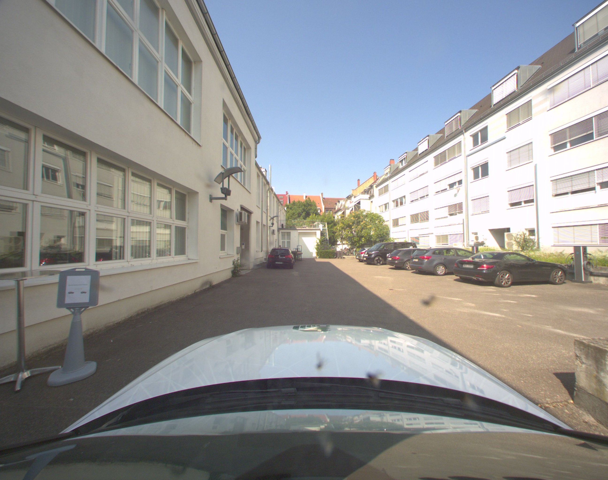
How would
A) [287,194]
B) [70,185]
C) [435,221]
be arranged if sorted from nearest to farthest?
[70,185], [435,221], [287,194]

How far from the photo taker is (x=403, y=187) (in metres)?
33.7

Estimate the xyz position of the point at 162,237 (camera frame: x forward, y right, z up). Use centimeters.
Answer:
(636, -407, 3)

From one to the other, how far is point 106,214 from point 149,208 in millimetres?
1627

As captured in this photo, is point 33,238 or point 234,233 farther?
point 234,233

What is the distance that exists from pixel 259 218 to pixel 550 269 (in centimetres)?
1708

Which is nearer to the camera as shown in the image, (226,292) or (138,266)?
(138,266)

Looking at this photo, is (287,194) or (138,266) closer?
(138,266)

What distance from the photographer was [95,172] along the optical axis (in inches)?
160

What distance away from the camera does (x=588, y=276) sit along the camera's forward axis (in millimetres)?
9083

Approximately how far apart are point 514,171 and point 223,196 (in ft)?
69.7

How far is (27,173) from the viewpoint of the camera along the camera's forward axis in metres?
3.15

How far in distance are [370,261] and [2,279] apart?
18419mm

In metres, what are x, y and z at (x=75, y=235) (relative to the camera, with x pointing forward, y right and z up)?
(7.67, -7.83, 0.10)

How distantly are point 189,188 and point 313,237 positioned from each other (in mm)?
25284

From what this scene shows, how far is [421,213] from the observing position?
32.2 metres

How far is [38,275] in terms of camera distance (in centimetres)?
320

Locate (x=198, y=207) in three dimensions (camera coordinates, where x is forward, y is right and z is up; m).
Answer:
(7.26, -3.51, 0.98)

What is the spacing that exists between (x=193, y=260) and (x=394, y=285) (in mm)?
7375

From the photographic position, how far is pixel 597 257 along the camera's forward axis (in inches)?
358

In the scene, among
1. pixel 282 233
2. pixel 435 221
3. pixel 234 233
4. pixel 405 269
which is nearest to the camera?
pixel 234 233

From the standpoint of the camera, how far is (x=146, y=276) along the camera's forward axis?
489 cm

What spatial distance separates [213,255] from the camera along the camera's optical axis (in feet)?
27.5
